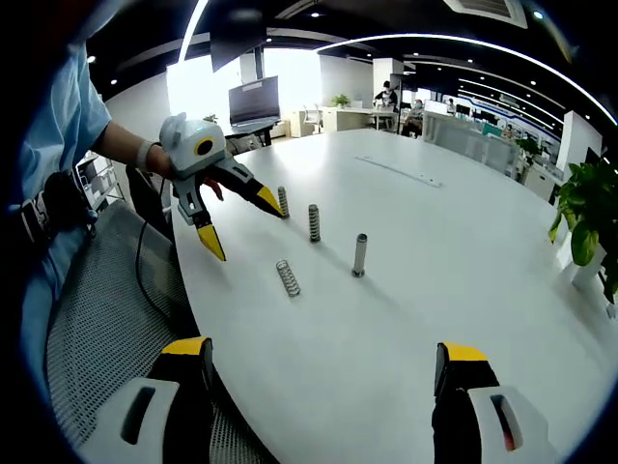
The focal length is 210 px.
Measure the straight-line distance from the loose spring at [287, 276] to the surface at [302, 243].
about 2.9 inches
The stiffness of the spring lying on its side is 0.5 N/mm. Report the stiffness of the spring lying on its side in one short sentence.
The stiffness of the spring lying on its side is 0.5 N/mm.
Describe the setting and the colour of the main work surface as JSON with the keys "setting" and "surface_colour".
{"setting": "office", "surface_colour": "white"}
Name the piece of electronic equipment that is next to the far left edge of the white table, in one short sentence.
A laptop with a dark screen is next to the far left edge of the white table.
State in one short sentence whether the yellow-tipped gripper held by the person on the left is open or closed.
The gripper held by the person on the left is open.
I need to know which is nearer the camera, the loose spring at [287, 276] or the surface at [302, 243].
the loose spring at [287, 276]
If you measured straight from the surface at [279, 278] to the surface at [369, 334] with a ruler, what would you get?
about 5.1 inches
